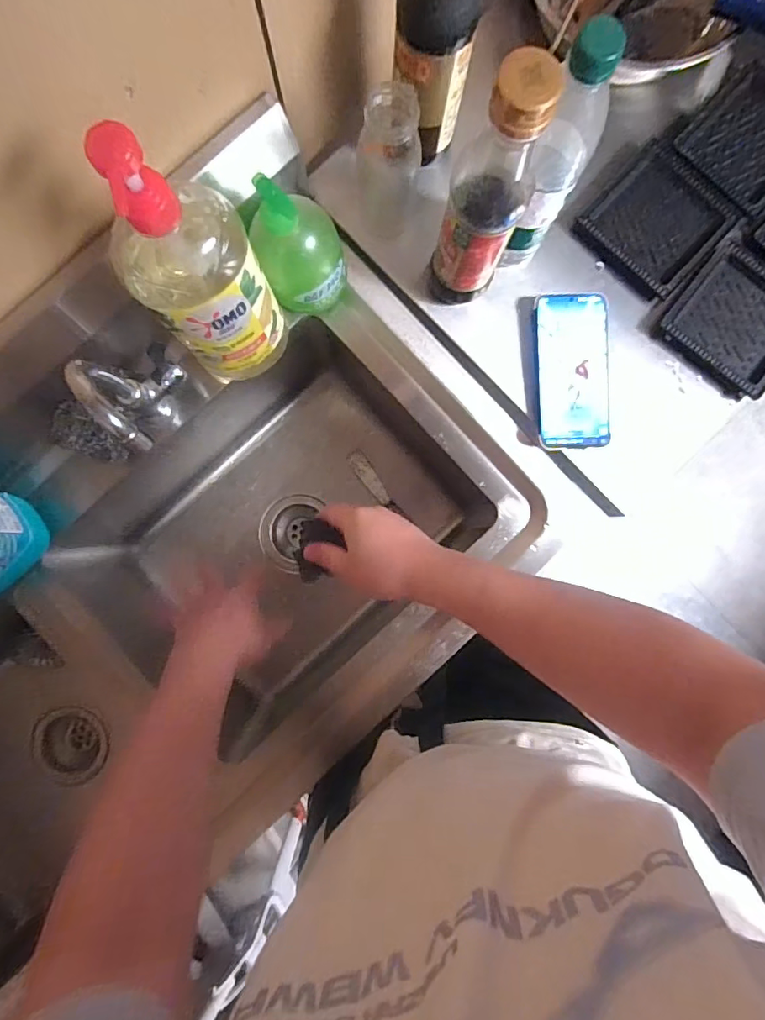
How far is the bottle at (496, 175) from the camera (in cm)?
41.6
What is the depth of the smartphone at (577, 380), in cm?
53.7
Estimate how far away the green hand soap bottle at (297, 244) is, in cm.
47.8
